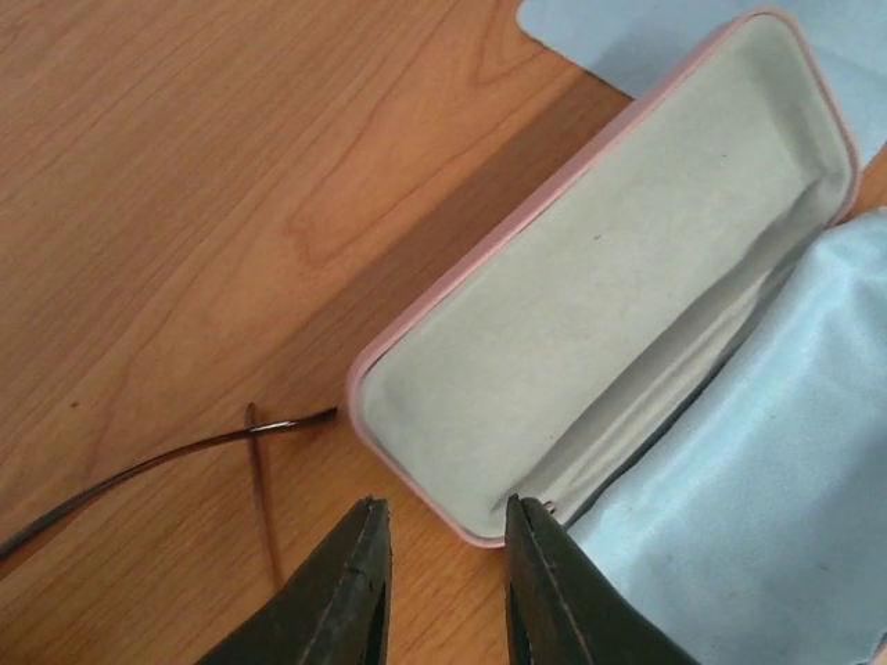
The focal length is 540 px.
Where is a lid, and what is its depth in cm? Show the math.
Position in the image: (546, 356)
Opposite edges: (412, 486), (828, 94)
Size in pixels = sqrt((828 - 412)^2 + (486 - 94)^2) = 572 px
Actual size: about 16.5 cm
Depth = focal length * actual size / size in pixels = 540 * 16.5 / 572 = 15.6 cm
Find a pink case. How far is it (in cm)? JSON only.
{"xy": [645, 107], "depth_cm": 14.3}
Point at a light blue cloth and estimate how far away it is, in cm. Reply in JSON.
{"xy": [743, 532], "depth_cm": 13.8}
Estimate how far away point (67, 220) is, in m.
0.205
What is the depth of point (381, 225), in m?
0.192
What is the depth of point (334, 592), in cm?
6.3
